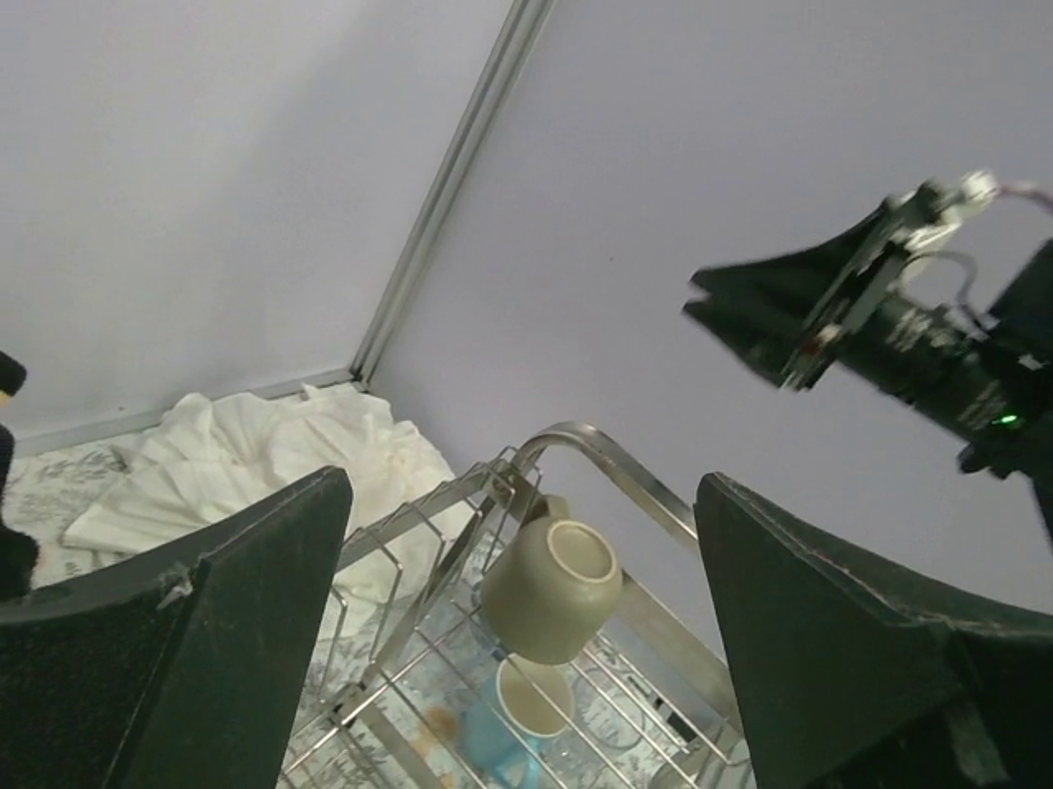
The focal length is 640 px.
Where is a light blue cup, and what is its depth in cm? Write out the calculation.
Position in the image: (510, 705)
Edges: (478, 700), (553, 738)
Size in pixels = √((553 - 478)² + (738 - 700)²) = 84 px
Actual size ≈ 8.0 cm
Depth = focal length × actual size / size in pixels = 640 × 8.0 / 84 = 61.0 cm
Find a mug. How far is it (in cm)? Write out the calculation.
Position in the image: (550, 590)
Edges: (506, 649), (595, 531)
Size in pixels = √((595 - 506)² + (649 - 531)²) = 148 px
Actual size ≈ 7.5 cm
Depth = focal length × actual size / size in pixels = 640 × 7.5 / 148 = 32.4 cm
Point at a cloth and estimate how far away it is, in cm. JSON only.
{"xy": [214, 459], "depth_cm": 68.0}
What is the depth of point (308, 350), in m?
0.915
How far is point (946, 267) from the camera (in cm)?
58.0
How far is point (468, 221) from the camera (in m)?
0.869
